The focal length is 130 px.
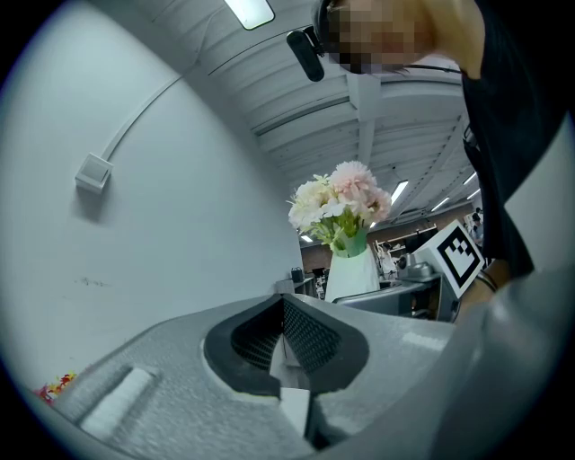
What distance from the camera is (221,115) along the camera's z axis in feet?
2.314

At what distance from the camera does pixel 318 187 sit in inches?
6.33

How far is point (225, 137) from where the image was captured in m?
0.736

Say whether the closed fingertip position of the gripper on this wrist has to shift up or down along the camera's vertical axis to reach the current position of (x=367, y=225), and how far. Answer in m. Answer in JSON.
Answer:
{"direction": "up", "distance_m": 0.061}

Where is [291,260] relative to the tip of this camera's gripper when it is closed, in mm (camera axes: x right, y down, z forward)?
(60, 248, 1303)

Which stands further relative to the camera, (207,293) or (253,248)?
(253,248)

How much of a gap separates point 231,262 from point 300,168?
1688mm

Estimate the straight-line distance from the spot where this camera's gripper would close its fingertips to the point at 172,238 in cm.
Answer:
47.1

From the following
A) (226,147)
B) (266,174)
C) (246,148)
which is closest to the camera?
(226,147)

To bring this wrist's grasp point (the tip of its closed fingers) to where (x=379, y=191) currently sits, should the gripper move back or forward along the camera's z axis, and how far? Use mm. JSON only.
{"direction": "forward", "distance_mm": 40}

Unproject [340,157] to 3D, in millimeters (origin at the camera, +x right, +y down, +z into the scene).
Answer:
(792, -1051, 1704)

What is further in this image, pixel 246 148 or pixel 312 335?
pixel 246 148

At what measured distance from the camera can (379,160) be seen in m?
1.707

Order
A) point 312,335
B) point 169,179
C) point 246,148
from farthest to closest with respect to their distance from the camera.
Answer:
point 246,148 > point 169,179 > point 312,335

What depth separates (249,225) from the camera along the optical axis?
0.835 meters

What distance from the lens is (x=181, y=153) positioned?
0.429 m

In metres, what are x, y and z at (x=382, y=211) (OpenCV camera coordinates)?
(0.128, -0.027, 0.156)

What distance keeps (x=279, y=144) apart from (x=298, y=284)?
4.354 ft

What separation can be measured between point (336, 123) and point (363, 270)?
4.705 ft

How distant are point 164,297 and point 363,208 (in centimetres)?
53.9

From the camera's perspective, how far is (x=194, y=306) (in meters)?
0.396

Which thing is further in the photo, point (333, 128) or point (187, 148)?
point (333, 128)

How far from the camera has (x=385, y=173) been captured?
6.483 feet

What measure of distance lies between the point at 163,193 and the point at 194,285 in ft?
1.118

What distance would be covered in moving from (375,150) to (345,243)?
218.7 centimetres

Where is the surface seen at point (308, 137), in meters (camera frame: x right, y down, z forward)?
(0.273, -1.089, 1.377)

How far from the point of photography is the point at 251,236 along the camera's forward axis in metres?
0.833
